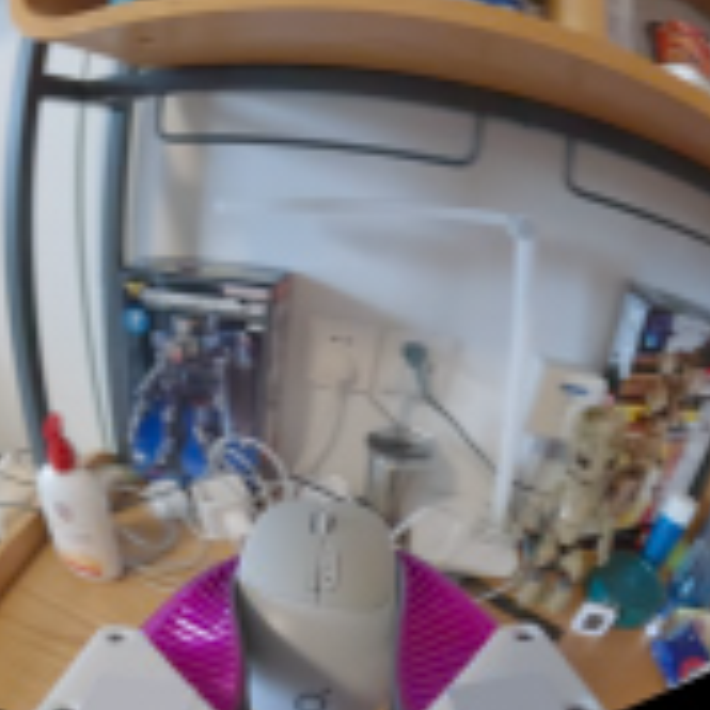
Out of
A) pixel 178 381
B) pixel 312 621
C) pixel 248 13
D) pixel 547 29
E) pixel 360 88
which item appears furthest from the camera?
pixel 178 381

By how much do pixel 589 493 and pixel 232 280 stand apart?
480 millimetres

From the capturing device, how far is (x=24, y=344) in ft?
1.223

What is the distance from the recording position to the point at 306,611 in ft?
0.390

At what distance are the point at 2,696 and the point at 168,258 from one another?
0.545 m

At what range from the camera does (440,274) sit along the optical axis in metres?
0.544

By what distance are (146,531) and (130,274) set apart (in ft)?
1.035

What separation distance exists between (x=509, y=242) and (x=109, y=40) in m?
0.463

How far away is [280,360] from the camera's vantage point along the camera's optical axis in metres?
0.564

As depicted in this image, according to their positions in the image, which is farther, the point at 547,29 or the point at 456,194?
the point at 456,194

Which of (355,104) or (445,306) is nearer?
(355,104)

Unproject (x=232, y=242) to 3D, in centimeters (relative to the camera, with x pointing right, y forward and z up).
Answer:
(-14.9, 55.3, 14.0)

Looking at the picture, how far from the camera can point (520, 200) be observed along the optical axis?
1.647 ft

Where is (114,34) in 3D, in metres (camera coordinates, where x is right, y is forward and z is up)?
(-0.163, 0.239, 0.234)

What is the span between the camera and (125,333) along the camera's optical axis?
1.691 feet

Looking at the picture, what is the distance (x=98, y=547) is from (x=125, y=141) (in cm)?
47.0

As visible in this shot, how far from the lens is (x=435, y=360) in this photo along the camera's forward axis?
0.578 m

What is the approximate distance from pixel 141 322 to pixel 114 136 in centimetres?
23.7

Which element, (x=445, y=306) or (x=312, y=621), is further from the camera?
(x=445, y=306)

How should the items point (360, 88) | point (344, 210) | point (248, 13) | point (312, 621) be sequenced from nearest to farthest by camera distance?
point (312, 621) < point (248, 13) < point (360, 88) < point (344, 210)

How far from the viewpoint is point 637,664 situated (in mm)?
380

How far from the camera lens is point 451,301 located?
55.3 cm

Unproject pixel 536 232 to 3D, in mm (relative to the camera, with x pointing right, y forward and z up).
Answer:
(217, 513, 146)
